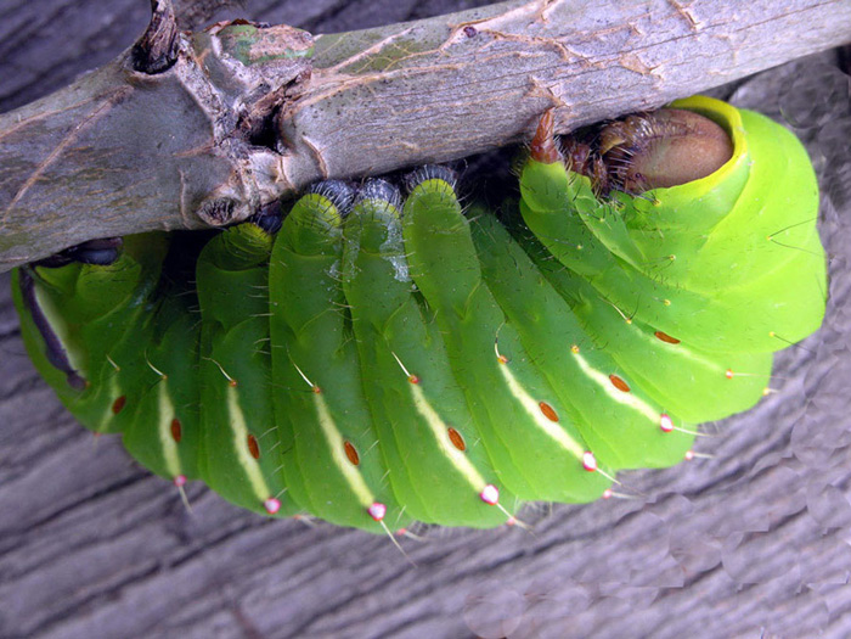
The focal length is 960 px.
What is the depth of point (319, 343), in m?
0.072
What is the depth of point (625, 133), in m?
0.075
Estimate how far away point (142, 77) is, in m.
0.063
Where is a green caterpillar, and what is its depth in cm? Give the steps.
Pixel: (445, 335)
Endpoints: (56, 390), (822, 274)
Span in the image = sqrt((822 - 56)^2 + (390 - 274)^2) = 775 px
Actual span ≈ 6.0 cm
Distance from the camera = focal length * actual span / span in the image = 960 * 6.0 / 775 = 7.4 cm
